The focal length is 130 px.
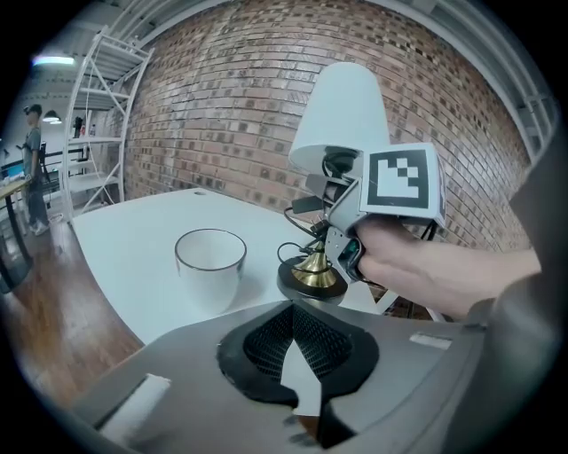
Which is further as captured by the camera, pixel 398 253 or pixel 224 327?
pixel 398 253

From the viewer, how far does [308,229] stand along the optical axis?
0.554 m

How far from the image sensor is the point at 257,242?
0.346m

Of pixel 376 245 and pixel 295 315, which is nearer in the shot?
pixel 295 315

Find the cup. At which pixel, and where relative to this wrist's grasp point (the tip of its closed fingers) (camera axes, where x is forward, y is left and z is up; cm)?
(210, 261), offset (5.6, 11.2, 0.8)

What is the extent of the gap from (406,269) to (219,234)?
21.4 centimetres

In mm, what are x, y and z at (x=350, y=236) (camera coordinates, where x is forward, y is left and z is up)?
(138, -68, -9)

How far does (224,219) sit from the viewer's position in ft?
1.342

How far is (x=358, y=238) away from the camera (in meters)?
0.142

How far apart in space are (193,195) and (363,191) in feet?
2.127

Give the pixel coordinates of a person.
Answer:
(34, 168)

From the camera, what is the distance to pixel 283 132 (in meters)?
0.505

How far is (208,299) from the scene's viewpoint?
122 mm

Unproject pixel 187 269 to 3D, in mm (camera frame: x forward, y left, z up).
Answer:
(99, 87, -36)

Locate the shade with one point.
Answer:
(342, 114)

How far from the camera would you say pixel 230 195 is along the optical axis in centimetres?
64.5

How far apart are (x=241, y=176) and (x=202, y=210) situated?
0.275m

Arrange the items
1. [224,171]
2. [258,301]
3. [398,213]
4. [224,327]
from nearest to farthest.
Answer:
[224,327] → [398,213] → [258,301] → [224,171]

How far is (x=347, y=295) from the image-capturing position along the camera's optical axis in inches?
9.89

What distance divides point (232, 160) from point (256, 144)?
14.4 cm

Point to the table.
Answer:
[124,248]
